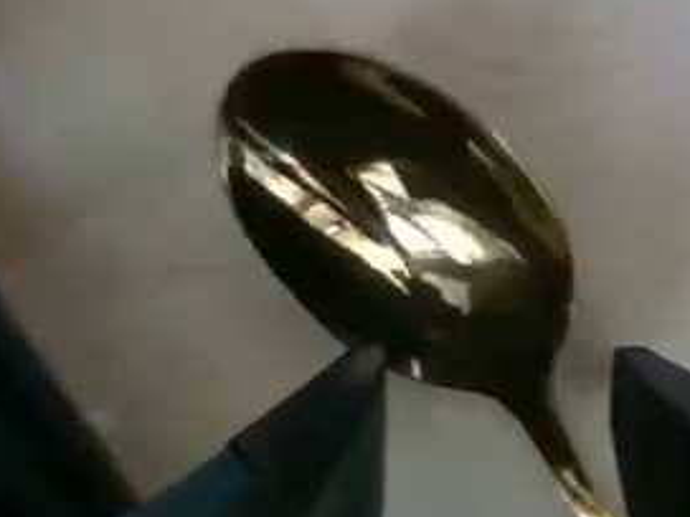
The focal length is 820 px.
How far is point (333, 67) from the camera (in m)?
0.100
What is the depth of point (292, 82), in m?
0.100
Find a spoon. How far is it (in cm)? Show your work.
Pixel: (397, 229)
Opposite edges: (426, 379), (565, 228)
Span in the image = sqrt((565 - 426)^2 + (379 - 228)^2) = 205 px
True span: about 2.7 cm
Distance from the camera = focal length * true span / span in the image = 820 * 2.7 / 205 = 10.8 cm
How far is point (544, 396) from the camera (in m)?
0.110
